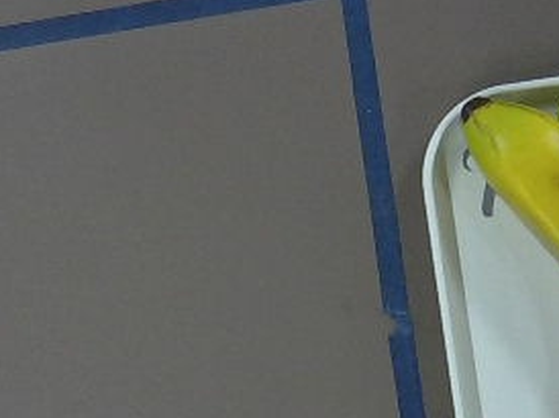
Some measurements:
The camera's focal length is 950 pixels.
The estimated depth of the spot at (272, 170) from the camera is 380 mm.
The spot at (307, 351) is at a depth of 375 mm.
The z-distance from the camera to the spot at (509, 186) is 341 mm.
